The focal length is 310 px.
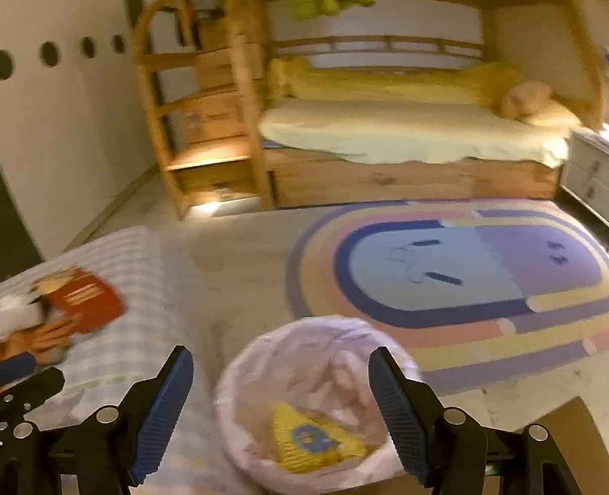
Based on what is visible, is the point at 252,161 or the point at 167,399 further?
the point at 252,161

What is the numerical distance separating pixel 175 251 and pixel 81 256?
0.595 feet

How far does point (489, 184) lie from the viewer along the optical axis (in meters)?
1.27

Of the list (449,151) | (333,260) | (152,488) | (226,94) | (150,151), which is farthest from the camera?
(150,151)

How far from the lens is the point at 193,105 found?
1467mm

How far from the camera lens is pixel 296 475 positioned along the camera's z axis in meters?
0.28

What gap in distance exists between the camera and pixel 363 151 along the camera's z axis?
1.23m

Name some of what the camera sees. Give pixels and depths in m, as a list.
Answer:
- oval striped rug (470,279): 0.902 m
- yellow wrapper (312,440): 0.410 m
- pale pink bag (317,406): 0.513 m
- wooden bunk bed (404,131): 1.194 m

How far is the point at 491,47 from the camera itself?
1933 mm

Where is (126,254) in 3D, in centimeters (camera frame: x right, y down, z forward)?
(-27.6, 0.7, 43.5)

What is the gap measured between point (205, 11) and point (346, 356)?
7.229 ft

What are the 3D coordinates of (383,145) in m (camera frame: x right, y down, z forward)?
(0.324, -0.415, 1.207)

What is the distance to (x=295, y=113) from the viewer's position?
51.99 inches

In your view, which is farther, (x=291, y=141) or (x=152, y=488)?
(x=291, y=141)

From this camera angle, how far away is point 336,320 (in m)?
0.48

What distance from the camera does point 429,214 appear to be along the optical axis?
124.7cm

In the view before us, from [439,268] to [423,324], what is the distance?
25.7cm

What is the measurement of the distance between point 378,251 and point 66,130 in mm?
1673
